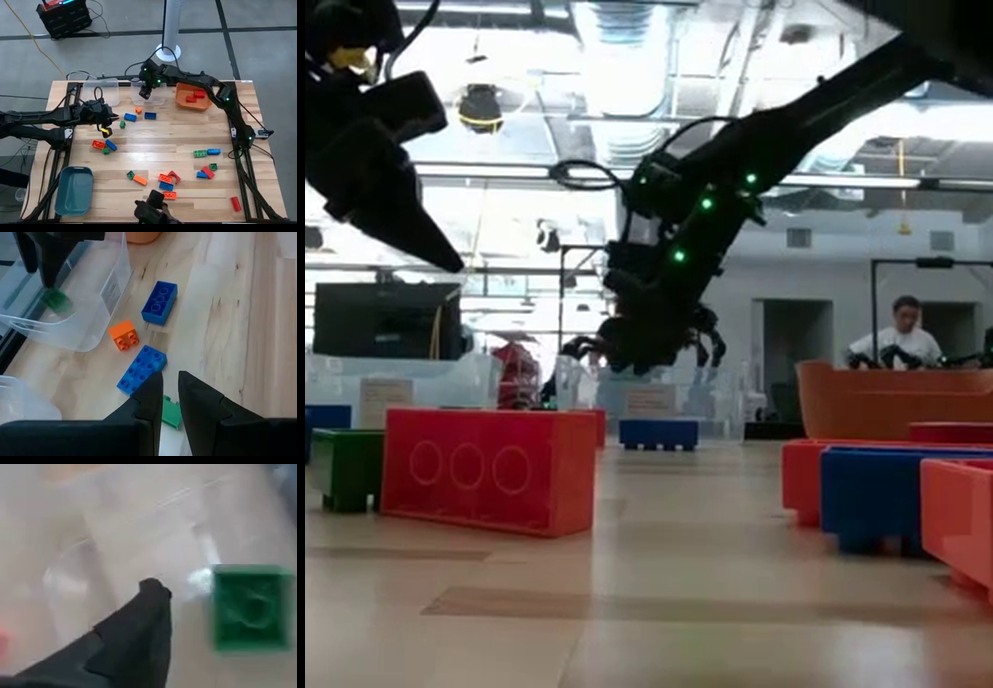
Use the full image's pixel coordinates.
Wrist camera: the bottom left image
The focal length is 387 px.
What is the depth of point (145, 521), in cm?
18.9
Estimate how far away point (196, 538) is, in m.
0.186
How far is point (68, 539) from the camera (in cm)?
18.8
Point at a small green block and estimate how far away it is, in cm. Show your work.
Position in the image: (251, 606)
Endpoints: (251, 564), (251, 651)
Size in pixels = 651 - 564 = 87 px
Actual size: about 3.4 cm
Distance from the camera = focal length * actual size / size in pixels = 387 * 3.4 / 87 = 15.1 cm
